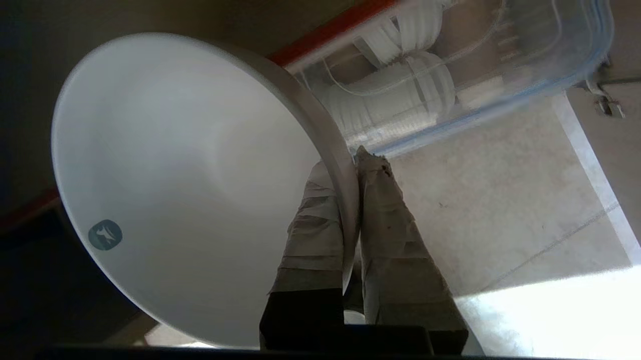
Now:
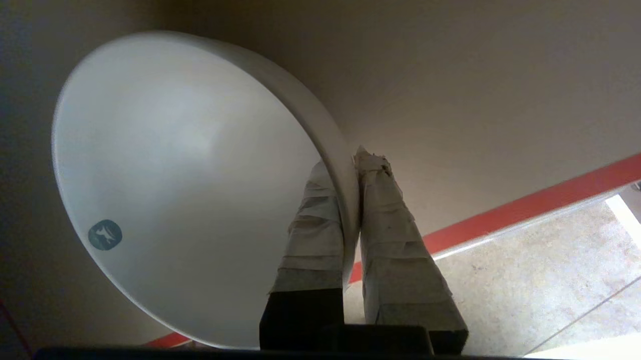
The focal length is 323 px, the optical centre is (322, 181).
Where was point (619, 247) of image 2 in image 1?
[577, 191]
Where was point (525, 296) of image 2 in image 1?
[485, 236]
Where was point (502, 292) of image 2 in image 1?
[464, 232]
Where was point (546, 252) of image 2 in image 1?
[510, 193]
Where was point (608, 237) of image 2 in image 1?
[569, 180]
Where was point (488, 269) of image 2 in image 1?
[453, 208]
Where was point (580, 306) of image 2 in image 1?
[534, 247]
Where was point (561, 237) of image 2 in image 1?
[526, 178]
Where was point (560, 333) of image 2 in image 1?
[512, 272]
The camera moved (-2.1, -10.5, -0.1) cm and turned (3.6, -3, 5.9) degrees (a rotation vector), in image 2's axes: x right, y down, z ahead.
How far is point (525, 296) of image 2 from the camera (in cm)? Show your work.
Same point in image 1: (485, 236)
Lens distortion: small
With the camera's turn undone = (485, 236) rotated by (-3.6, 3, -5.9) degrees = (515, 240)
Shift in y = 240 - 296 = -56 px
Pixels from centre = 240 - 181 = 59 px
Depth = (focal length × move down - pixels from centre × move ahead) / shift = (323 × (-10.5) - 59 × (-0.1)) / (-56) = (-3391.5 - (-5.9)) / (-56) = -3385.6 / (-56) = 60.5 cm
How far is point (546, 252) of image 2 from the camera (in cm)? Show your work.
Same point in image 1: (510, 193)
Lens distortion: small
With the camera's turn undone = (510, 193) rotated by (-3.6, 3, -5.9) degrees = (535, 193)
Shift in y = 193 - 252 = -59 px
Pixels from centre = 193 - 181 = 12 px
Depth = (focal length × move down - pixels from centre × move ahead) / shift = (323 × (-10.5) - 12 × (-0.1)) / (-59) = (-3391.5 - (-1.2)) / (-59) = -3390.3 / (-59) = 57.5 cm
